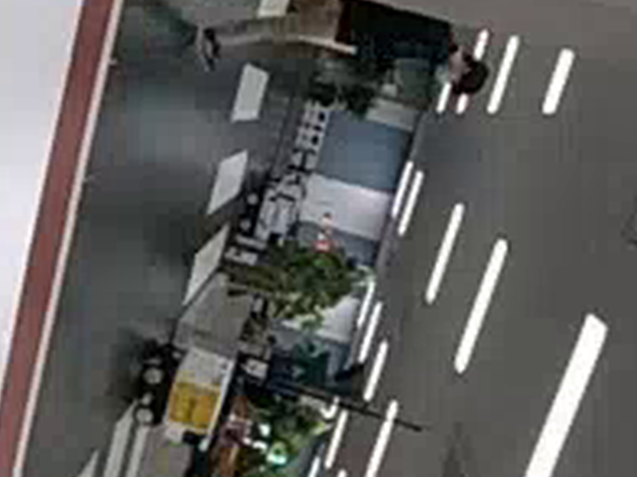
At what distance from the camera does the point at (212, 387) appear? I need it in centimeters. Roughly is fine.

554

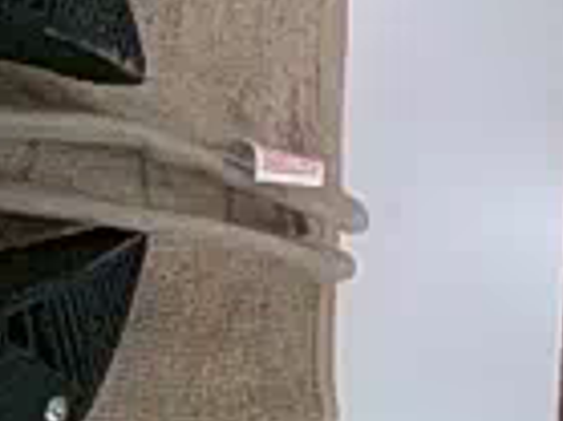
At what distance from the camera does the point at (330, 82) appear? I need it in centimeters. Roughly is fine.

29

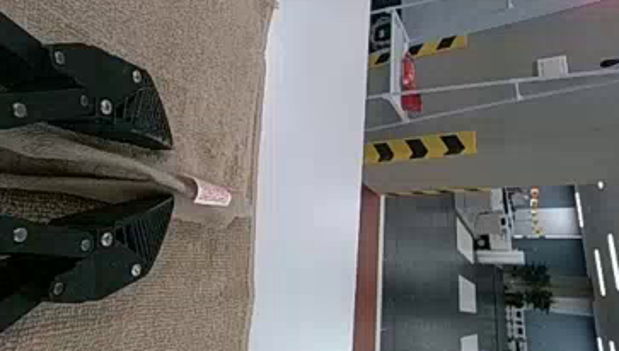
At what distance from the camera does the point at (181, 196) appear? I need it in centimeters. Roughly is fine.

20

